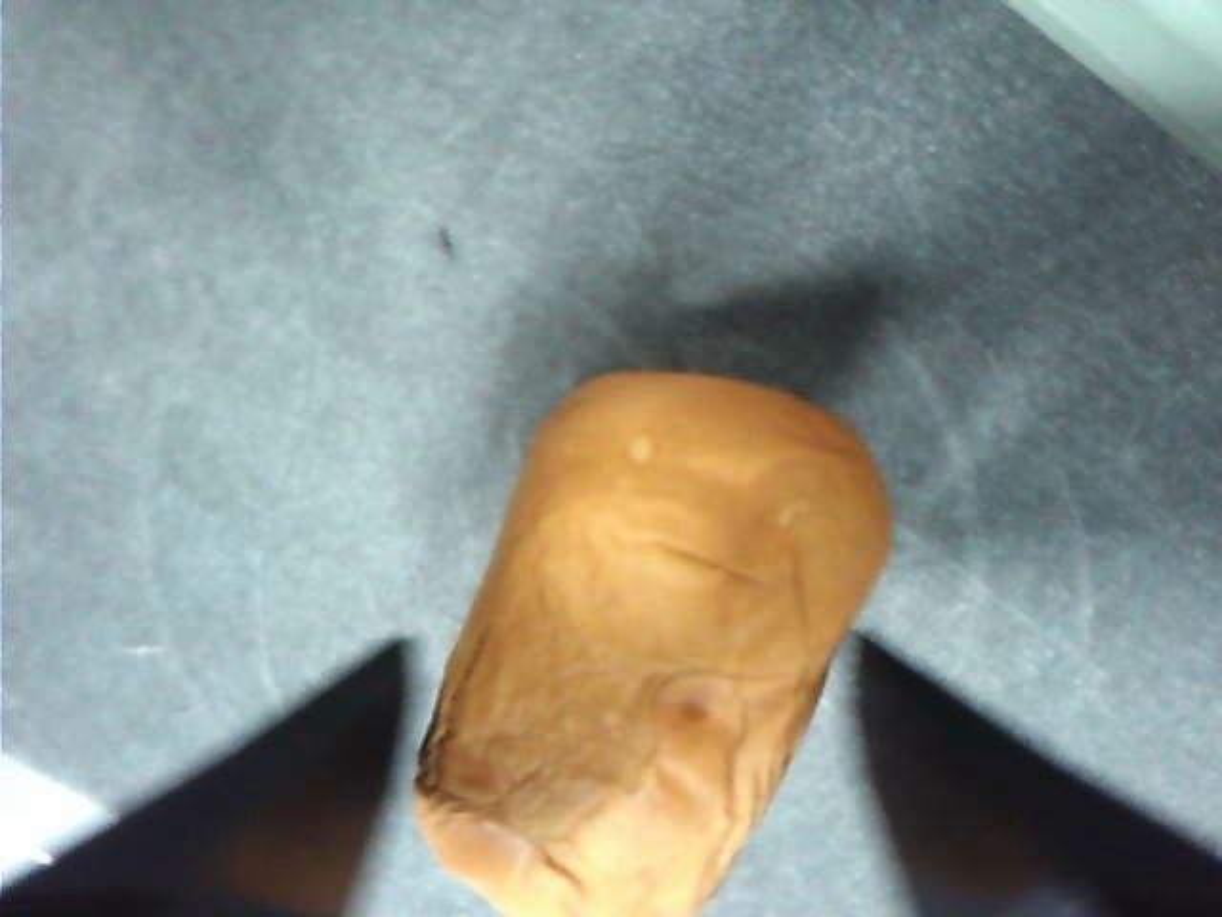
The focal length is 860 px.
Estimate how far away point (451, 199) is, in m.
0.130
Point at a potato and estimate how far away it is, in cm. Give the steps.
Location: (690, 558)
Edges: (482, 590), (808, 715)
Span in pixels = sqrt((808 - 482)**2 + (715 - 590)**2) = 349 px
True span ~ 4.1 cm
Depth = focal length * true span / span in pixels = 860 * 4.1 / 349 = 10.1 cm
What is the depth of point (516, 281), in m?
0.133
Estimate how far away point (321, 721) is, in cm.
9.5
